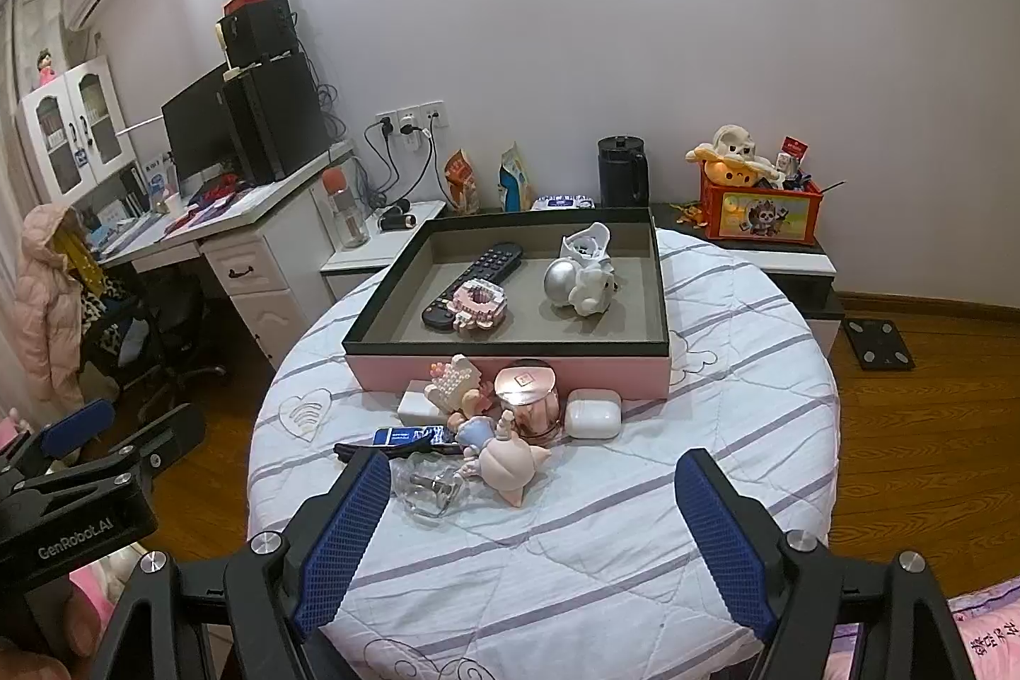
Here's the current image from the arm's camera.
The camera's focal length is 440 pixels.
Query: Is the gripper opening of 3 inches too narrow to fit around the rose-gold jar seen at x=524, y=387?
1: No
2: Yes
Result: 1
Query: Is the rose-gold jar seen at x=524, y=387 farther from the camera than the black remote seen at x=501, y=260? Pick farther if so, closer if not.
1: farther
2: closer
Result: 2
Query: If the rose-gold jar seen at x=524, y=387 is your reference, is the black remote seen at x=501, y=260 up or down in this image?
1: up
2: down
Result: 1
